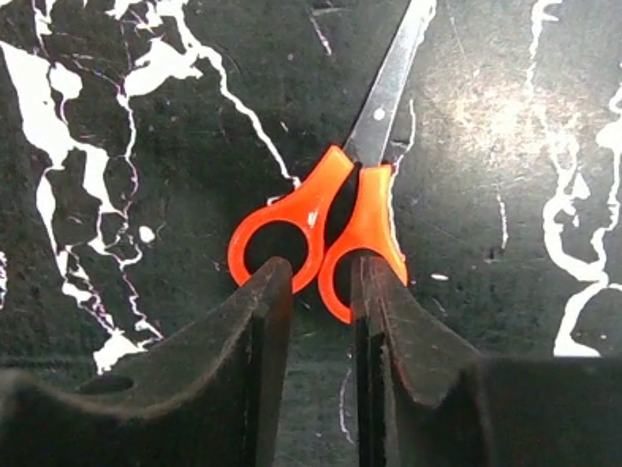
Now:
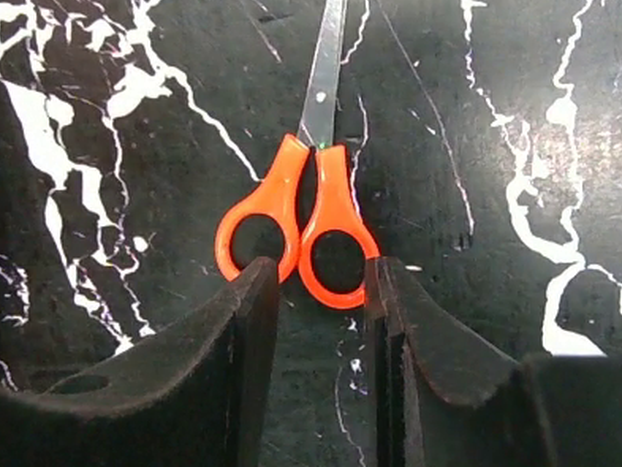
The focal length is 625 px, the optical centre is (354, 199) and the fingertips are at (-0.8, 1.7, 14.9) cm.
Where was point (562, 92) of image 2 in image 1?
[616, 116]
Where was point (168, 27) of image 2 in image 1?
[207, 2]
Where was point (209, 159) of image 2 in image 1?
[237, 150]
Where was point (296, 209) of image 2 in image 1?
[327, 222]
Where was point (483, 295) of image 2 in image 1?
[505, 307]
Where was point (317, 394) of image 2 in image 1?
[321, 395]
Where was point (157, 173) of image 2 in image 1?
[174, 160]
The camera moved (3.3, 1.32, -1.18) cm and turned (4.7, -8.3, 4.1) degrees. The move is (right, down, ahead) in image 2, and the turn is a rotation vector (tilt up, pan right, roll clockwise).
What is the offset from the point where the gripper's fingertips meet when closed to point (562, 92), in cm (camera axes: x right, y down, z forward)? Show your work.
Same point in image 1: (616, 116)
Lens distortion: small
With the camera's turn undone = (616, 116) rotated by (-4.7, 8.3, -4.1) degrees = (722, 140)
Disparity in x = 722 - 562 = 160 px
Pixels from centre = 722 - 354 = 368 px
Depth = (focal length × move right - pixels from centre × move ahead) / disparity = (625 × 3.3 - 368 × (-1.18)) / 160 = (2062.5 - (-434.24)) / 160 = 2496.74 / 160 = 15.6 cm
Right of the camera = (x - centre x) × depth / focal length = (562 - 354) × 15.6 / 625 = 5.2 cm
Down from the camera = (y - centre y) × depth / focal length = (92 - 199) × 15.6 / 625 = -2.7 cm
Offset = (right, down, depth) - fingertips = (5.2, -2.7, 15.6) - (-0.8, 1.7, 14.9) = (6.0, -4.4, 0.7) cm
If I closed now, would that point be between the fingertips? no
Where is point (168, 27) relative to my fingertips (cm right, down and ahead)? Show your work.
Same point in image 1: (207, 2)
Lens distortion: small
With the camera's turn undone = (207, 2) rotated by (-4.7, 8.3, -4.1) degrees = (291, 68)
Disparity in x = 291 - 168 = 123 px
Pixels from centre = 291 - 354 = -63 px
Depth = (focal length × move right - pixels from centre × move ahead) / disparity = (625 × 3.3 - (-63) × (-1.18)) / 123 = (2062.5 - 74.34) / 123 = 1988.16 / 123 = 16.2 cm
Right of the camera = (x - centre x) × depth / focal length = (168 - 354) × 16.2 / 625 = -4.8 cm
Down from the camera = (y - centre y) × depth / focal length = (27 - 199) × 16.2 / 625 = -4.5 cm
Offset = (right, down, depth) - fingertips = (-4.8, -4.5, 16.2) - (-0.8, 1.7, 14.9) = (-4.0, -6.2, 1.3) cm
If I closed now, would that point be between the fingertips? no
